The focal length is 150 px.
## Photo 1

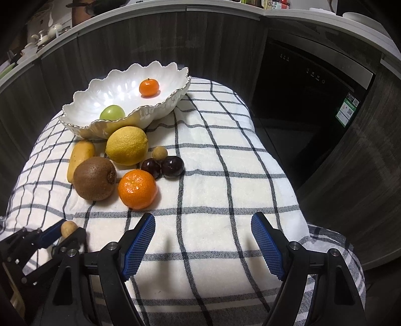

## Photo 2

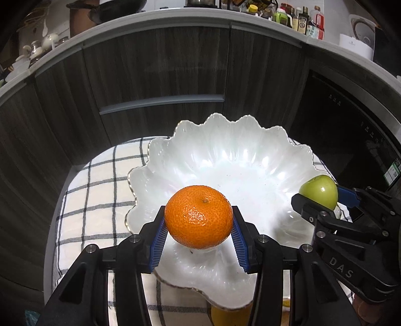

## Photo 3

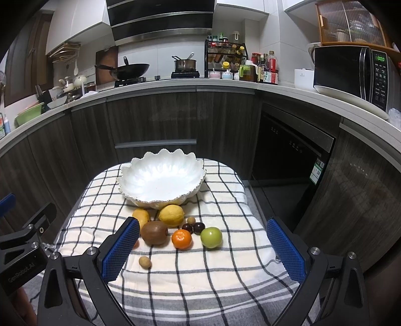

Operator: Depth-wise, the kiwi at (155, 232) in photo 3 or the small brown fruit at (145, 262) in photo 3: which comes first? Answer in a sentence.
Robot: The nearer to the camera, of the kiwi at (155, 232) in photo 3 and the small brown fruit at (145, 262) in photo 3, is the small brown fruit.
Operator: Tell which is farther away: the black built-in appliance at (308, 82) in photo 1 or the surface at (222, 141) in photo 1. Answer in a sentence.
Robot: Out of the black built-in appliance at (308, 82) in photo 1 and the surface at (222, 141) in photo 1, the one further from the camera is the black built-in appliance at (308, 82) in photo 1.
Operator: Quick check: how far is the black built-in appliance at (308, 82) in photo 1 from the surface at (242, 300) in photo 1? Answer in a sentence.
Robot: The estimated distance from the surface at (242, 300) in photo 1 to the black built-in appliance at (308, 82) in photo 1 is 0.572 metres.
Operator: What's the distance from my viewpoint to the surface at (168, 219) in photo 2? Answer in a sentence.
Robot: Along the camera's viewing axis, the surface at (168, 219) in photo 2 is 0.092 metres out.
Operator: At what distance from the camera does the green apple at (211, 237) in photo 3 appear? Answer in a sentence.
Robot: The green apple at (211, 237) in photo 3 is at a depth of 0.306 metres.
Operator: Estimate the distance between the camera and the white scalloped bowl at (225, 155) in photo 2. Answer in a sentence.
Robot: The camera is separated from the white scalloped bowl at (225, 155) in photo 2 by 0.276 metres.
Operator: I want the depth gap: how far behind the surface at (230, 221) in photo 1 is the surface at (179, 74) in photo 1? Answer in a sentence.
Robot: The surface at (179, 74) in photo 1 is farther from the camera than the surface at (230, 221) in photo 1 by 0.125 metres.
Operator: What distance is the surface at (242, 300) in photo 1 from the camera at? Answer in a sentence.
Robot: The range from the camera to the surface at (242, 300) in photo 1 is 0.113 metres.
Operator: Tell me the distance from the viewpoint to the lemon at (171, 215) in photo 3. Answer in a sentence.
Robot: Seen from the camera, the lemon at (171, 215) in photo 3 lies at a depth of 0.352 metres.
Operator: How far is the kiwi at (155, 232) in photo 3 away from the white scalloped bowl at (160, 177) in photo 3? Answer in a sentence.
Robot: From the kiwi at (155, 232) in photo 3 to the white scalloped bowl at (160, 177) in photo 3 it is 0.263 metres.
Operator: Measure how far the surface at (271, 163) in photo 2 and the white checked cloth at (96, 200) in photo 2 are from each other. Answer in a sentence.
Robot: distance from the surface at (271, 163) in photo 2 to the white checked cloth at (96, 200) in photo 2 is roughly 0.322 metres
